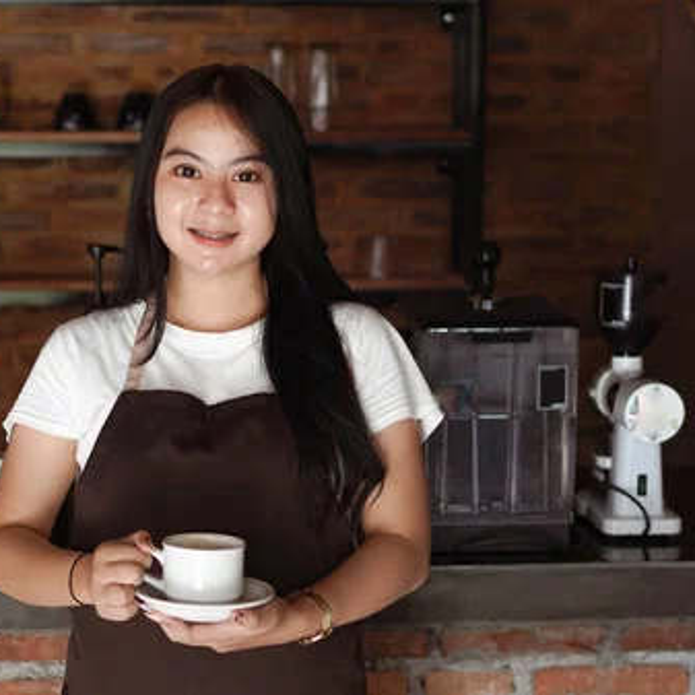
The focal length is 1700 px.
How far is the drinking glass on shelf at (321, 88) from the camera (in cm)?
441.8
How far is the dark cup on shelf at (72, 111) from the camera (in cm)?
441.8
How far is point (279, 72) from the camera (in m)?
4.348
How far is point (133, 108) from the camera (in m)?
4.410
